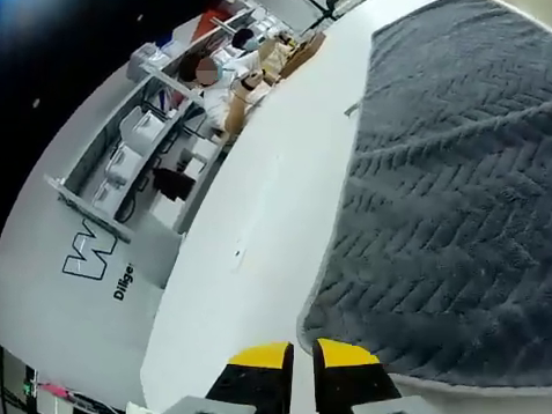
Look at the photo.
**Question:** Between the point at (223, 287) and the point at (175, 47), which is at greater depth?
**Answer:** point at (175, 47)

**Question:** Between the point at (210, 300) and the point at (160, 51), which is at greater depth?
**Answer:** point at (160, 51)

**Question:** Between the point at (448, 237) and the point at (360, 88), which is at greater depth?
**Answer:** point at (360, 88)

**Question:** Tell me the distance from the camera to the point at (166, 96). I need it in inches.
**Answer:** 102.2

**Question:** Now find how far the point at (448, 237) is from the point at (160, 51). I need it in inches.
**Answer:** 128.4

**Question:** distance from the point at (166, 96) to the point at (223, 287)? I need it in inches.
**Answer:** 116.6

